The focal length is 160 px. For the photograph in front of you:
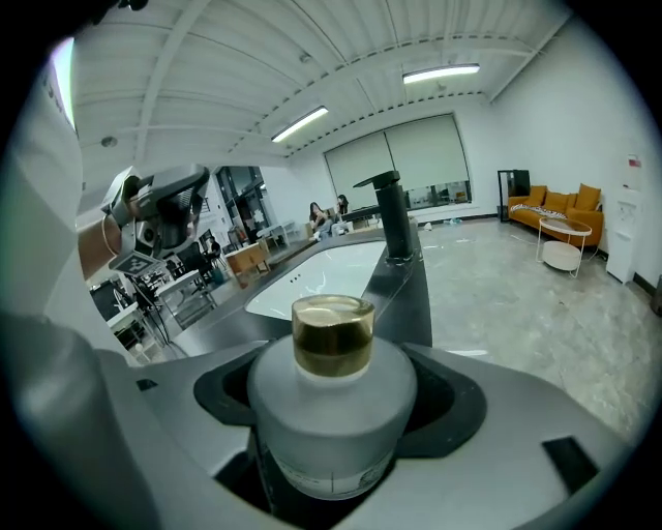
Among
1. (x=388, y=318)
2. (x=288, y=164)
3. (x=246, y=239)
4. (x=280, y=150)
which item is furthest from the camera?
(x=246, y=239)

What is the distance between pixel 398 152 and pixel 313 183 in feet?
8.04

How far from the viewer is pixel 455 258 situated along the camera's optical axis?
5.652 feet

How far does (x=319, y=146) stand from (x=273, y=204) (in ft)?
8.24

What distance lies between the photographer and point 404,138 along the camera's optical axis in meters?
2.86

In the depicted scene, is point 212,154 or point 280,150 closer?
point 212,154

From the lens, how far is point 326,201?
4354mm

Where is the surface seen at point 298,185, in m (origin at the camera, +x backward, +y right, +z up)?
(-4.464, -1.099, 2.513)

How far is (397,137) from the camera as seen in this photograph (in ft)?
9.58

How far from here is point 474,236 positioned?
2.08 meters

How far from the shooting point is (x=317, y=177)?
4.13m

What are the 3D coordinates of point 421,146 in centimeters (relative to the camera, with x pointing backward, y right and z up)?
(-280.1, 201.9, 278.0)

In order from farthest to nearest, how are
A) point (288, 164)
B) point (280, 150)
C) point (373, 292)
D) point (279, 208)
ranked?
1. point (279, 208)
2. point (288, 164)
3. point (280, 150)
4. point (373, 292)

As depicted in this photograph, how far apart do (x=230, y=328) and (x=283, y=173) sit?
212.17 inches

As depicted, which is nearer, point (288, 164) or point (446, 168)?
point (446, 168)

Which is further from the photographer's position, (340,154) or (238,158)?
(340,154)

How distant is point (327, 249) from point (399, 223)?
381 millimetres

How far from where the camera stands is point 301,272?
0.54m

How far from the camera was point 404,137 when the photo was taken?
2.85 metres

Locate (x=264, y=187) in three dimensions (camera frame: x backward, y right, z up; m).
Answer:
(-5.307, -2.654, 3.015)

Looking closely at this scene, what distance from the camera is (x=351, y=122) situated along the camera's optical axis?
2.99 meters

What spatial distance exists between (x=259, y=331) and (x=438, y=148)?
4468 mm

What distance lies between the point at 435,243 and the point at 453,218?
4.915 ft
